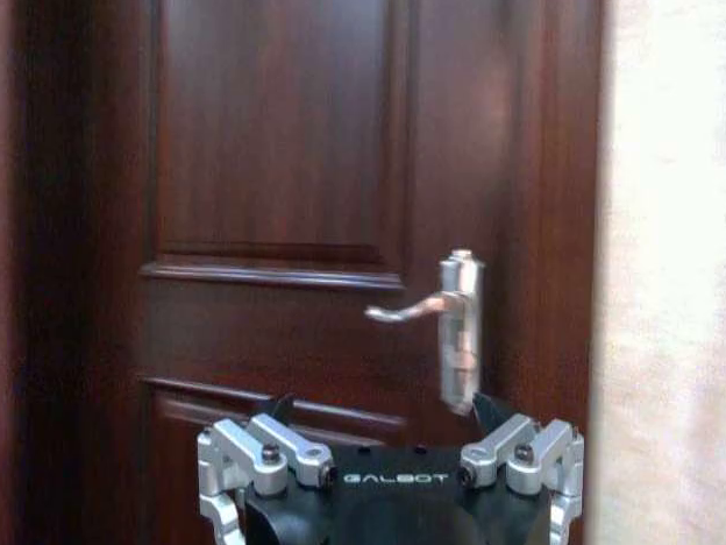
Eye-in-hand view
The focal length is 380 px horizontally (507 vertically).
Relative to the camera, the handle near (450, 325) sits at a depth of 0.479 metres.
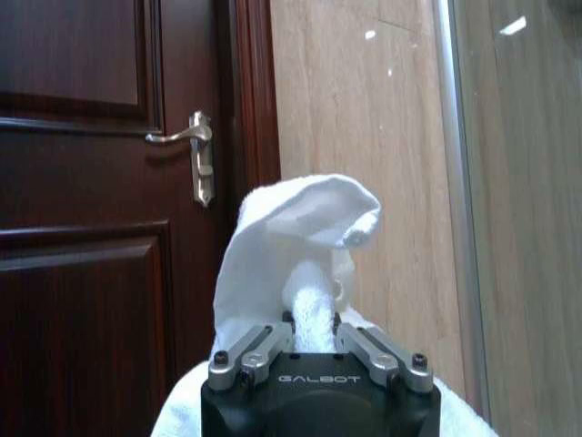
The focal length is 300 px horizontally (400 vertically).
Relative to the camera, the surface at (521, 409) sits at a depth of 0.852 metres.
